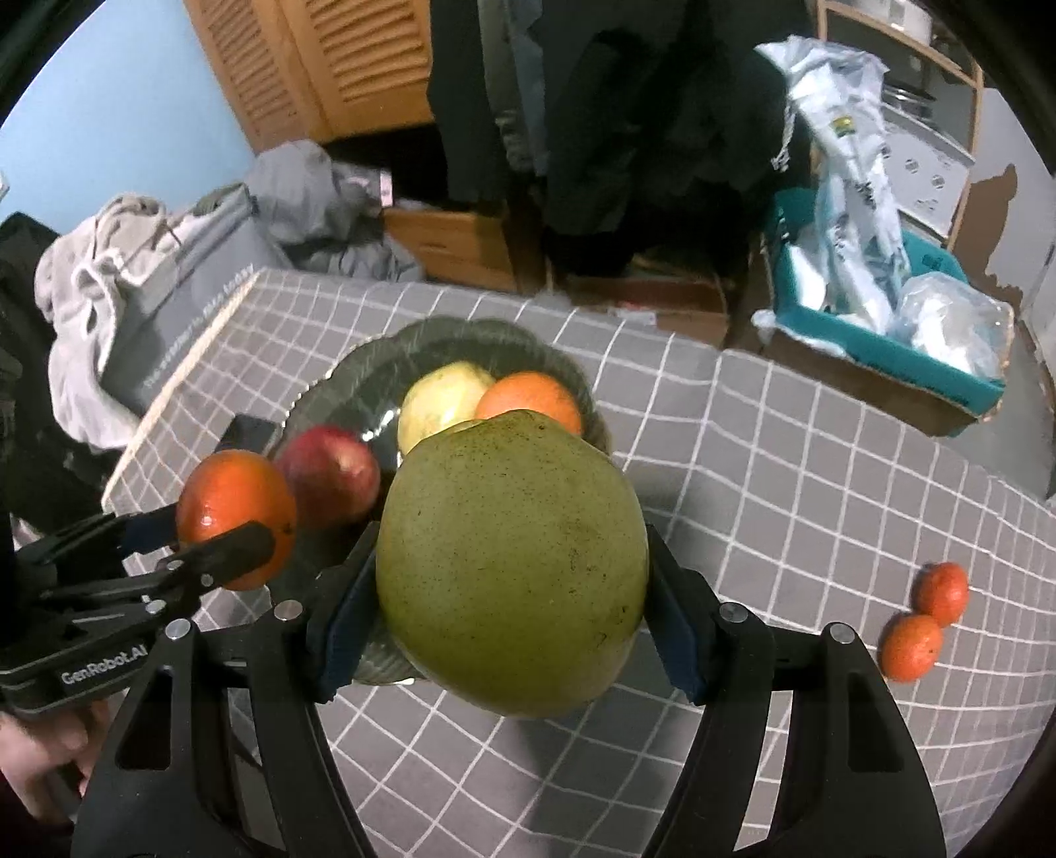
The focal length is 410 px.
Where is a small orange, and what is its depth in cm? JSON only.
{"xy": [533, 391], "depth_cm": 20.9}
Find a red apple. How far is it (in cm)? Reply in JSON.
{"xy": [331, 472], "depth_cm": 23.7}
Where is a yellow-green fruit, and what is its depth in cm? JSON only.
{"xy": [515, 549], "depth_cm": 8.1}
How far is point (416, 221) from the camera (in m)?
0.783
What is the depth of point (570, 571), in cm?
8.1
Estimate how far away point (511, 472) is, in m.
0.089
